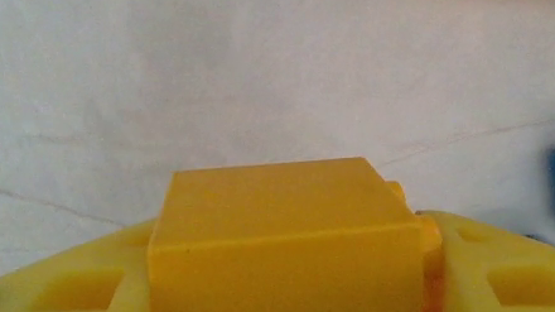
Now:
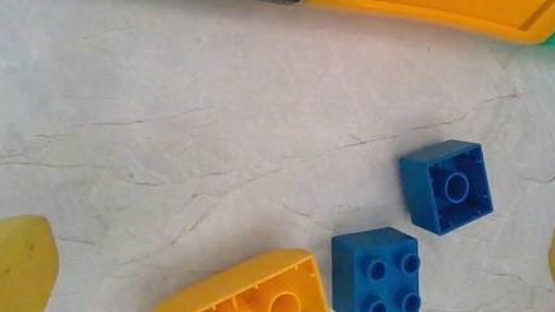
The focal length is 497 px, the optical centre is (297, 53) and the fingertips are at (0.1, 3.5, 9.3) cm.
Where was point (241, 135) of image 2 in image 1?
[352, 117]
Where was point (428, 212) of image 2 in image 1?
out of view
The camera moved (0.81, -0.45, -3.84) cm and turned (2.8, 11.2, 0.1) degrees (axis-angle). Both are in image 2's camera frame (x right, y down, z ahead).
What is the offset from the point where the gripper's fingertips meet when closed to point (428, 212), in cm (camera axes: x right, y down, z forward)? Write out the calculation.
Same point in image 1: out of view, so can't triangulate
Depth ~ 21.0 cm
Right of the camera = (x - centre x) * depth / focal length = (428 - 297) * 21.0 / 497 = 5.5 cm
Down from the camera = (y - centre y) * depth / focal length = (212 - 53) * 21.0 / 497 = 6.7 cm
Offset = (right, down, depth) - fingertips = (5.5, 6.7, 21.0) - (0.1, 3.5, 9.3) = (5.4, 3.2, 11.7) cm
Between the fingers? no
